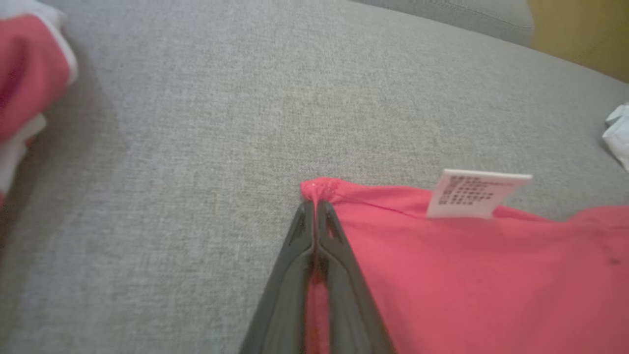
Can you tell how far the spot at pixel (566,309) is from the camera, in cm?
9.7 centimeters
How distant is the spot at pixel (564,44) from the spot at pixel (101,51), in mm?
669 millimeters
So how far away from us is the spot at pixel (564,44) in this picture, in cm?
41.1 centimeters
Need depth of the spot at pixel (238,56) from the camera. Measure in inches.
5.2 inches
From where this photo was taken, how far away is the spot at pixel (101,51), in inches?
4.6 inches
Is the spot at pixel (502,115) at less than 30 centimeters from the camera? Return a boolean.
true
